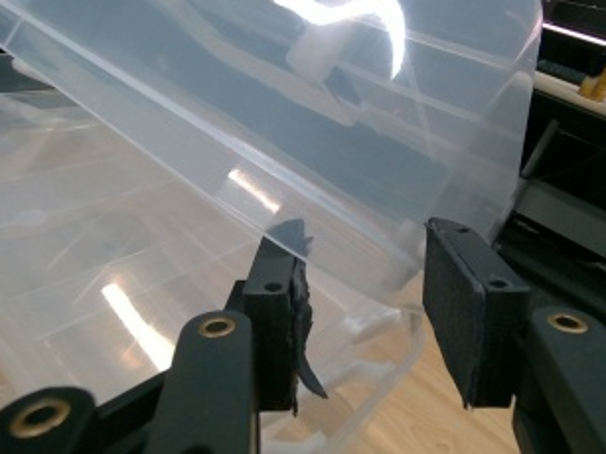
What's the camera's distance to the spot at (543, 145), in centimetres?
139.4 cm.
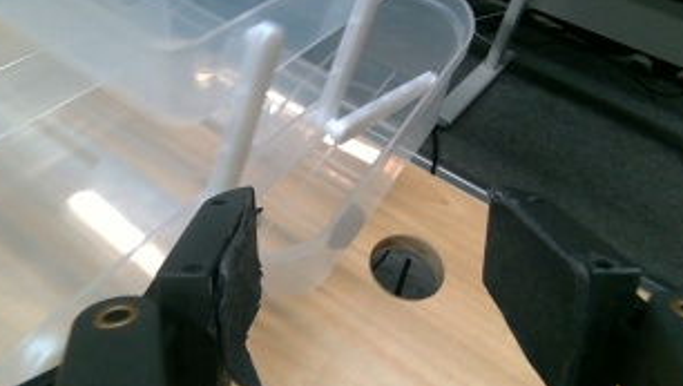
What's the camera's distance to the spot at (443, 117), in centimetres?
137.4 cm.
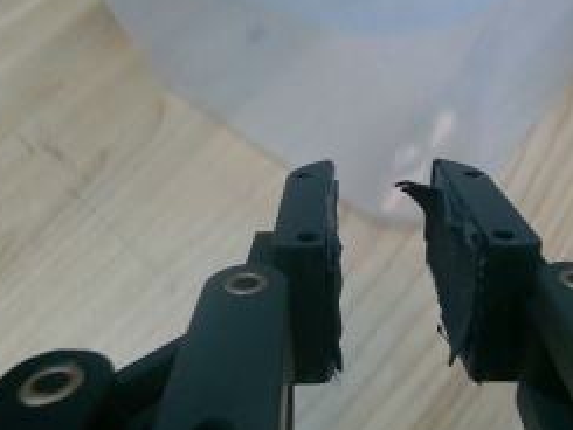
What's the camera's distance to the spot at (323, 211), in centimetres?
9.3 cm.
